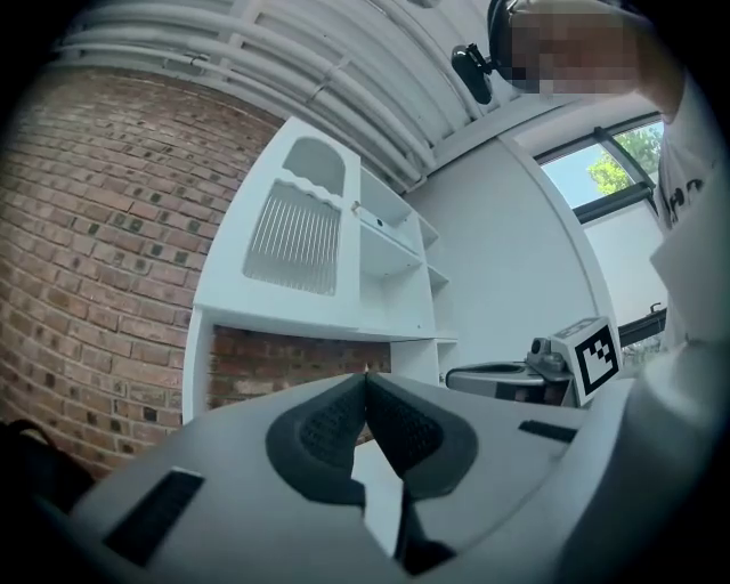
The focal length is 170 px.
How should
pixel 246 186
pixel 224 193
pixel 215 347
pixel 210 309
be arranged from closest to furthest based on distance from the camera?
pixel 210 309 < pixel 246 186 < pixel 215 347 < pixel 224 193

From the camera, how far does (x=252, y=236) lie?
0.277 meters

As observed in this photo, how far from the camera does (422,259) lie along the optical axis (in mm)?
784

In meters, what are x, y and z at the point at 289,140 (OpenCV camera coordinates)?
(-0.221, -0.430, 0.386)

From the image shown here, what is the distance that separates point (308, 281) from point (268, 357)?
1.306 ft

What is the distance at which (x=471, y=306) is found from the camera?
3.264 ft

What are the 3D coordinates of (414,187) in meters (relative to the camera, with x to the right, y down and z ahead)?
(0.453, -0.916, 1.404)

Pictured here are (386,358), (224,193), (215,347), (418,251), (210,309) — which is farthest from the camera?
(386,358)

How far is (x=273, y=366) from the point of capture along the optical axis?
53.9 centimetres

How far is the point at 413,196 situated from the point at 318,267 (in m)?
1.617

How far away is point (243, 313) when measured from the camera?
0.776ft

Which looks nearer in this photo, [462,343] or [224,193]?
[224,193]

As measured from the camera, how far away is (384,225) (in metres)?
0.617

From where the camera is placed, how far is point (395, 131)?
0.931 metres

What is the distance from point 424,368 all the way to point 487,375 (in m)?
0.606

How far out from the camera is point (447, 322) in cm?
92.9

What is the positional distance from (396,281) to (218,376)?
2.731 feet

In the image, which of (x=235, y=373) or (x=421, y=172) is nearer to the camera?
(x=235, y=373)

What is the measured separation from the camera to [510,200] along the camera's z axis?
2.906 ft

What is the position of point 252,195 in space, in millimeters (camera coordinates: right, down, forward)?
(-229, -189, 290)

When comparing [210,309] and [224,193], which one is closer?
[210,309]

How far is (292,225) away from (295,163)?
0.706 ft

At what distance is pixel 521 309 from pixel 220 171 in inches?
64.02
